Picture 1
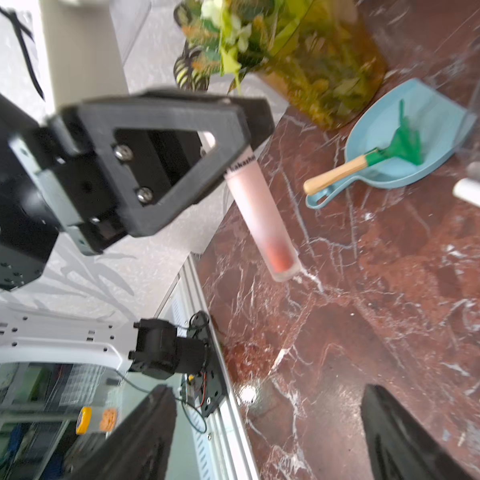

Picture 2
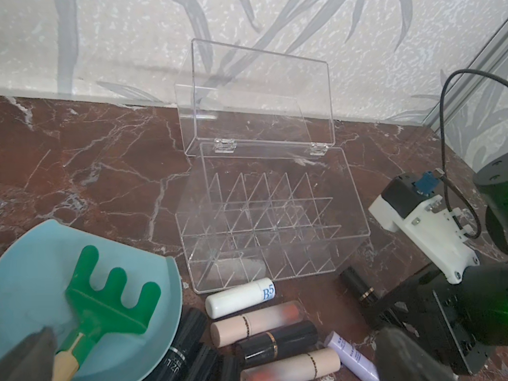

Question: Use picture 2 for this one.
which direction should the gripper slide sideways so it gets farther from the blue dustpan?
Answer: right

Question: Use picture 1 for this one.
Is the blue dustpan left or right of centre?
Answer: right

